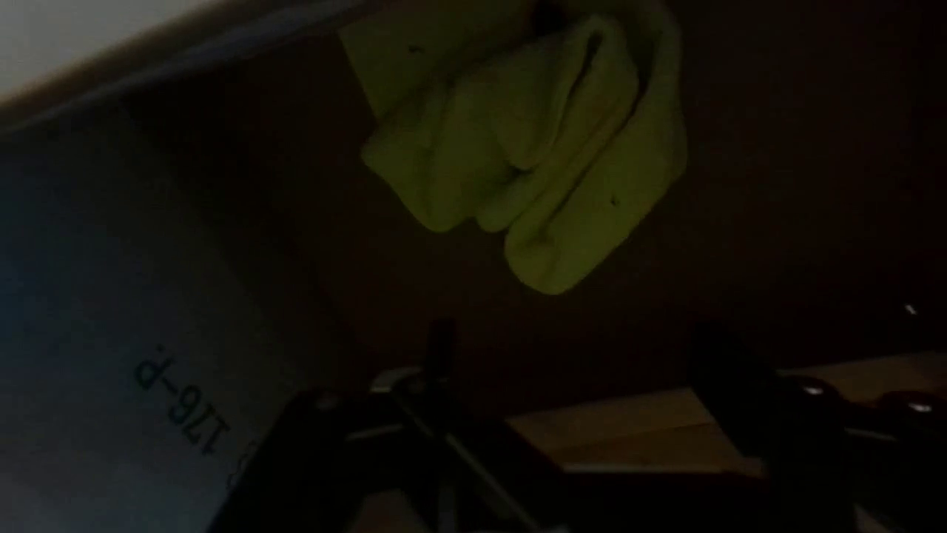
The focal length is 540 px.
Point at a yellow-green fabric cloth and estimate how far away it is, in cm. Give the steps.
Pixel: (534, 145)
Edges: (490, 58), (639, 221)
Size in pixels = √((639 − 490)² + (221 − 58)²) = 221 px
Actual size ≈ 14.3 cm
Depth = focal length × actual size / size in pixels = 540 × 14.3 / 221 = 34.9 cm
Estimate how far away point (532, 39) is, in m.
0.338
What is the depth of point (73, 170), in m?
0.276
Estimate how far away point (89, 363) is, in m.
0.266
